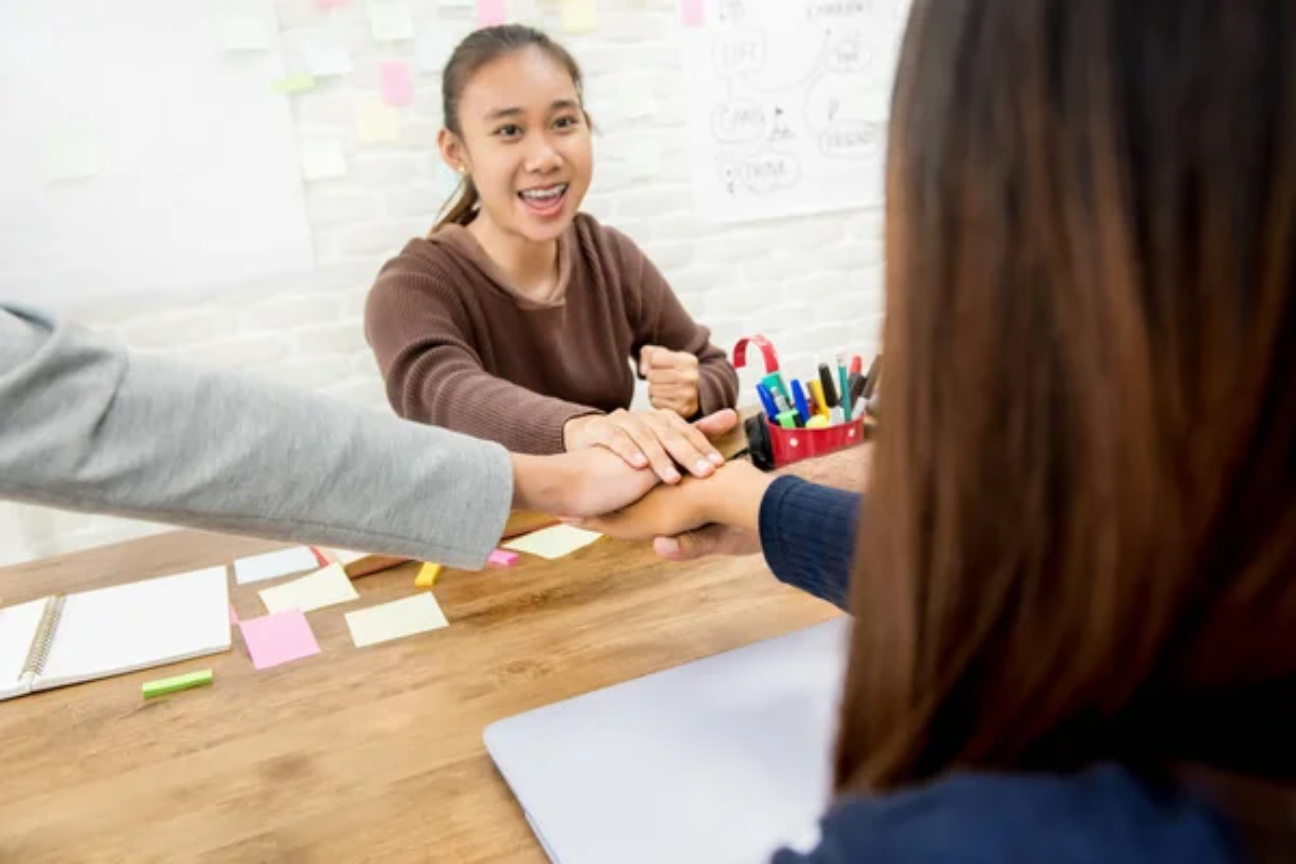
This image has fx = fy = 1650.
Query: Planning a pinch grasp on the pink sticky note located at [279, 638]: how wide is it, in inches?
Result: 2.4 in.
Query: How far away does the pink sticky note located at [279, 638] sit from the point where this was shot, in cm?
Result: 148.5 cm.
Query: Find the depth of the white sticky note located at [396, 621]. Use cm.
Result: 150.0 cm.
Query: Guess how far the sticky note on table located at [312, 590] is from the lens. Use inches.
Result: 61.8 in.
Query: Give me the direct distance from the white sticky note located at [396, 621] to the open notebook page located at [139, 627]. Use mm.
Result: 240 mm.
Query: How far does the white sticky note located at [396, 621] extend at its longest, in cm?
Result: 8.4 cm.
